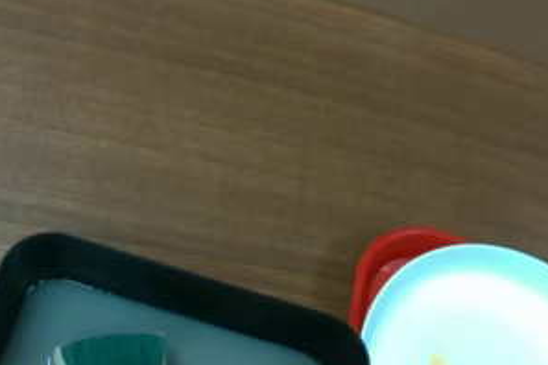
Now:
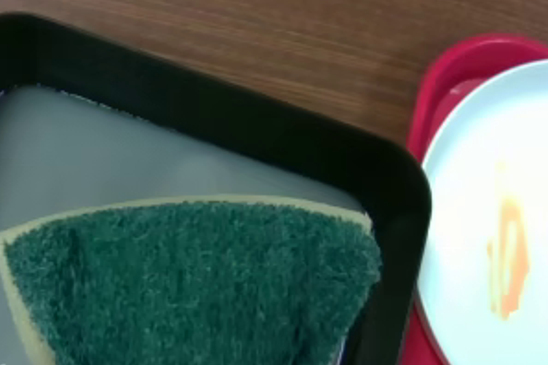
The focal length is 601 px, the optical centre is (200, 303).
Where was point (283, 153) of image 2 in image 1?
[254, 325]
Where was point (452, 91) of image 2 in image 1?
[383, 269]
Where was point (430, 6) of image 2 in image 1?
[361, 205]
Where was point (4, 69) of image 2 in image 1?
[36, 268]
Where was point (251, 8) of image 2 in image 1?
[224, 212]
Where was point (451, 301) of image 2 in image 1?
out of view
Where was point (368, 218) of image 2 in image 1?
out of view
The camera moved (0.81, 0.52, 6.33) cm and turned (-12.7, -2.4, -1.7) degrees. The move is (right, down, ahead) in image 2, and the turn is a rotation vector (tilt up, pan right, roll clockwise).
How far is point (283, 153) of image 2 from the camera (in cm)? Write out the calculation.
Same point in image 1: (254, 325)
Lens distortion: small
Without the rotation = (254, 325) rotated by (12.7, 2.4, 1.7) degrees = (282, 192)
Shift in y = 192 - 153 = 39 px
Pixels from centre = 192 - 303 = -111 px
Depth = (focal length * move down - pixels from centre * move ahead) / shift = (601 * 0.52 - (-111) * 6.33) / 39 = (312.52 - (-702.63)) / 39 = 1015.15 / 39 = 26.0 cm
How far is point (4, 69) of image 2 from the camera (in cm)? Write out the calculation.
Same point in image 1: (36, 268)
Lens distortion: small
Without the rotation = (36, 268) rotated by (12.7, 2.4, 1.7) degrees = (60, 127)
Shift in y = 127 - 69 = 58 px
Pixels from centre = 127 - 303 = -176 px
Depth = (focal length * move down - pixels from centre * move ahead) / shift = (601 * 0.52 - (-176) * 6.33) / 58 = (312.52 - (-1114.08)) / 58 = 1426.6 / 58 = 24.6 cm
